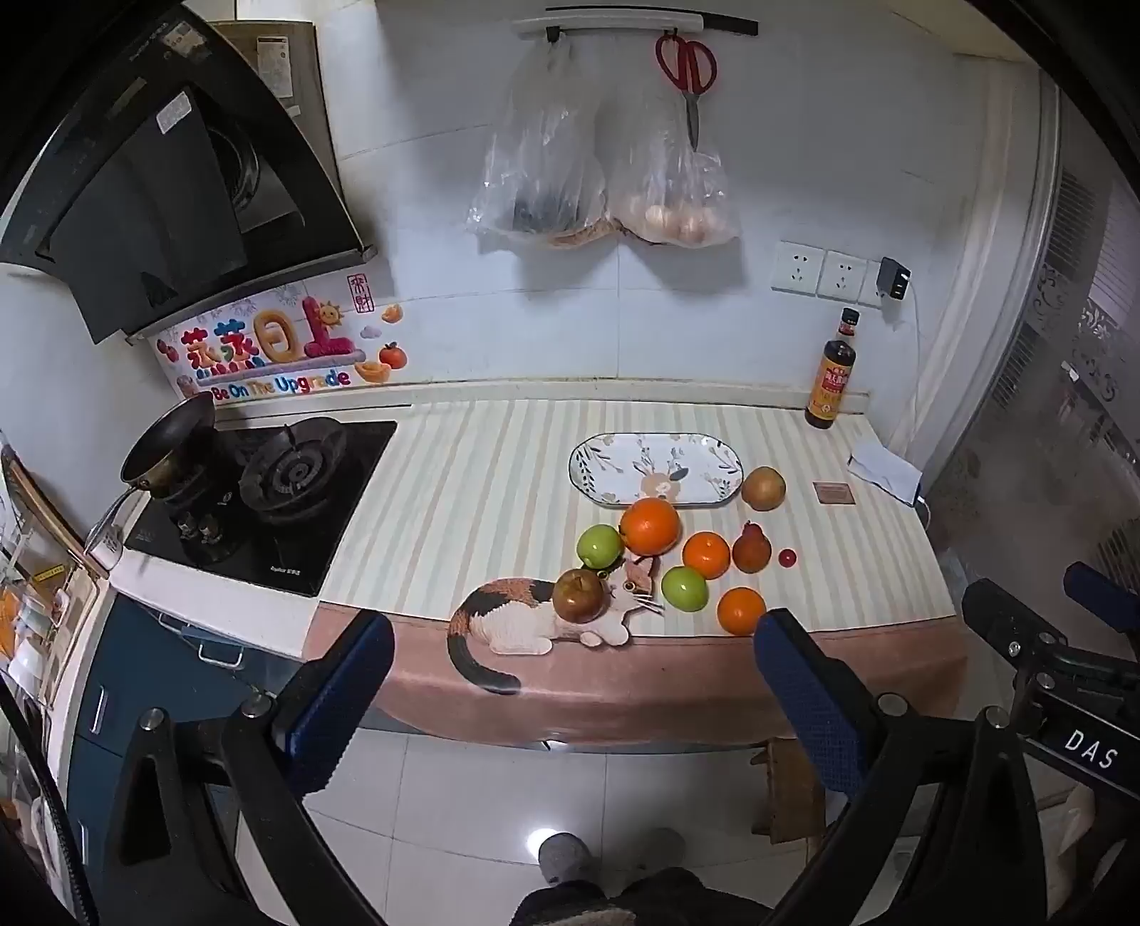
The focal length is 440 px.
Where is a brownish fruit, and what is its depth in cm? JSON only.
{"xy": [579, 592], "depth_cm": 51.1}
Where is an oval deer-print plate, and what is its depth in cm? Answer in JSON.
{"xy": [615, 471], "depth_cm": 70.8}
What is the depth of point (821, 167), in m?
0.465
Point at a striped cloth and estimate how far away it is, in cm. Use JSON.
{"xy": [469, 499], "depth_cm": 69.2}
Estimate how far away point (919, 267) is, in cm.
54.4
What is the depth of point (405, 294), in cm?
70.5
